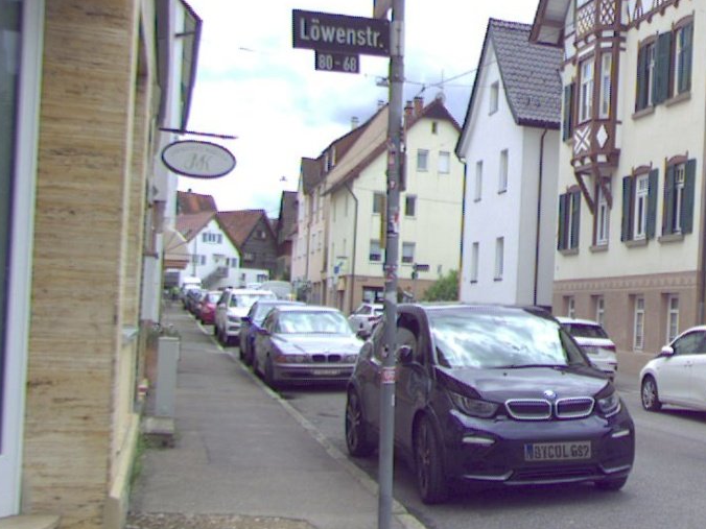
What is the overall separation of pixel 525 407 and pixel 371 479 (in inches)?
81.5

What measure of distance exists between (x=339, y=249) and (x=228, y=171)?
181ft

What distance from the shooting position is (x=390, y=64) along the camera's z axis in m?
5.85

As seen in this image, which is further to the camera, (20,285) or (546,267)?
(546,267)

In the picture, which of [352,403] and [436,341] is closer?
[436,341]

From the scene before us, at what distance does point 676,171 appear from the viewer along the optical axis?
23744 millimetres

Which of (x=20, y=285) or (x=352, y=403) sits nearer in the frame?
(x=20, y=285)

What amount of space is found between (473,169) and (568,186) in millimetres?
9759

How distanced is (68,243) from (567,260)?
25.5 m

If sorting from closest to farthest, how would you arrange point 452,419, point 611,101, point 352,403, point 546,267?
point 452,419 < point 352,403 < point 611,101 < point 546,267

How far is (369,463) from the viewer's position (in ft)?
33.9

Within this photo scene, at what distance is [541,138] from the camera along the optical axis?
34418mm

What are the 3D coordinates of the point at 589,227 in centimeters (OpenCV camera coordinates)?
(665, -102, 2862)

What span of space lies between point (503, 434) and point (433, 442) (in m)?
0.58

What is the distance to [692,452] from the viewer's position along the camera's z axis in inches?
419

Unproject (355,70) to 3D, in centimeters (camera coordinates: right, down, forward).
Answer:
(4, -101, 575)

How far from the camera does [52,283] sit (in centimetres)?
584

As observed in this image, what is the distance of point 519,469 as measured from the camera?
25.9 ft

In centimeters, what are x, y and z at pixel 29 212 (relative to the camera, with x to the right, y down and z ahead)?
(-163, -25, 583)

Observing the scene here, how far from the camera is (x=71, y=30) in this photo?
5.90 m

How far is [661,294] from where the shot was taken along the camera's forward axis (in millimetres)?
23943

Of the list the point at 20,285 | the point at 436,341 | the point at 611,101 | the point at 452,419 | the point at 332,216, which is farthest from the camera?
the point at 332,216

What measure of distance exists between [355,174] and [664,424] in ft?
178
